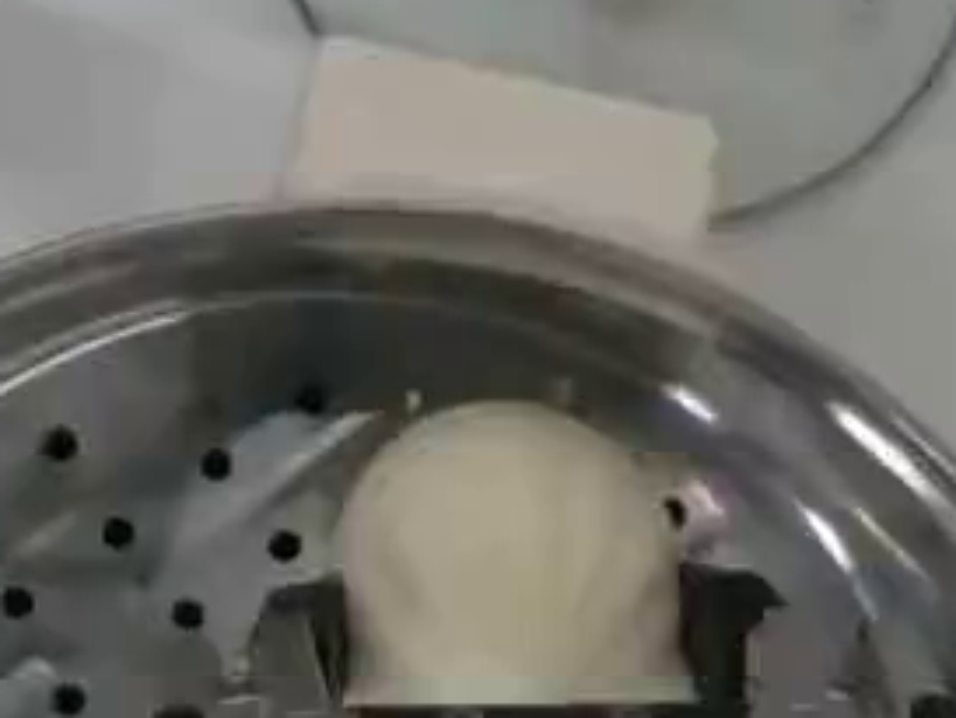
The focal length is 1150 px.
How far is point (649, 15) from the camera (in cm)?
42.5
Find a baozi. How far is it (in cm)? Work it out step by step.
Position in the image: (502, 555)
Edges: (337, 559), (684, 547)
Span in the image = √((684 − 337)² + (559 − 547)²) = 347 px
Actual span ≈ 6.0 cm
Depth = focal length × actual span / span in the image = 1150 × 6.0 / 347 = 19.9 cm
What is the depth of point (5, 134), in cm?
39.7
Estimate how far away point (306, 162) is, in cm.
20.1
